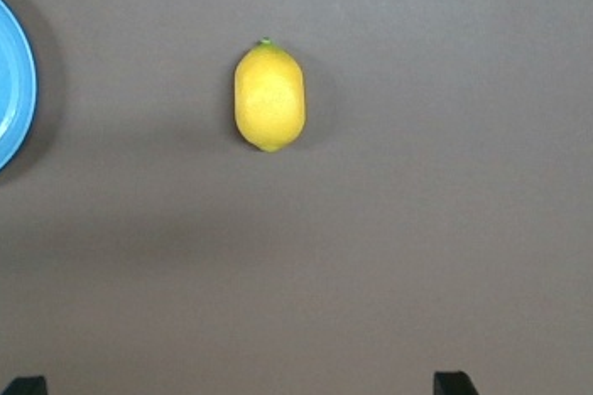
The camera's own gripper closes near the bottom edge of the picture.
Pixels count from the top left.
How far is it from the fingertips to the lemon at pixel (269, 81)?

Roughly 36.7 cm.

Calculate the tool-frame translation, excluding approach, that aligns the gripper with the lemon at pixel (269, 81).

Right by 0.1 cm; up by 6.8 cm.

